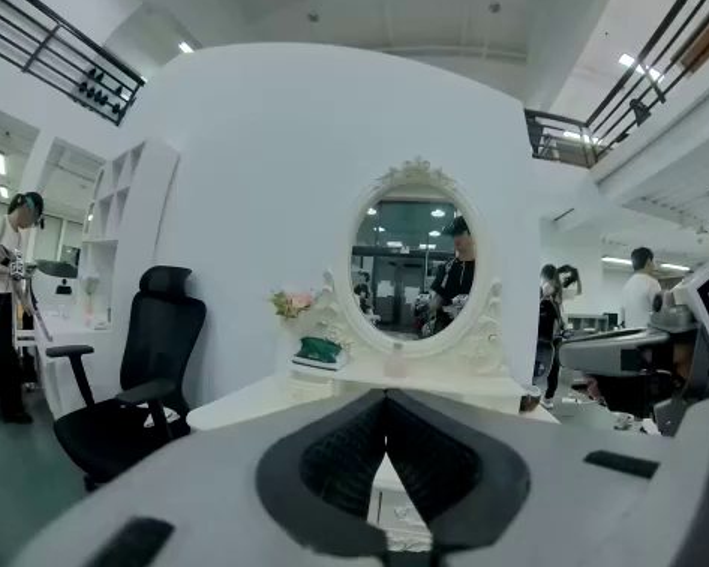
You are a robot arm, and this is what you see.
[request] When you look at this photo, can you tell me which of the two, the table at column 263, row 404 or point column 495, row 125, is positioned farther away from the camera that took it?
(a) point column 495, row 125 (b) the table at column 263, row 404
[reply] (a) point column 495, row 125
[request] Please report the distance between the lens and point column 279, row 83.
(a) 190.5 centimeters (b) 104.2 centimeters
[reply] (b) 104.2 centimeters
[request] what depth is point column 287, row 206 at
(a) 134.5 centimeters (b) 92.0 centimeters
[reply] (b) 92.0 centimeters
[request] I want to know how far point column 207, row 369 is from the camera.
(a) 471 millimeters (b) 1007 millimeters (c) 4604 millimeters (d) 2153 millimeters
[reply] (b) 1007 millimeters
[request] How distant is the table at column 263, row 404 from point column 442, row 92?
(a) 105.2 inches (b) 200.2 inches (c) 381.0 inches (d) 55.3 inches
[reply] (d) 55.3 inches
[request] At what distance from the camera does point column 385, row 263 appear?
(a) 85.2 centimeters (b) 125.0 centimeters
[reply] (a) 85.2 centimeters
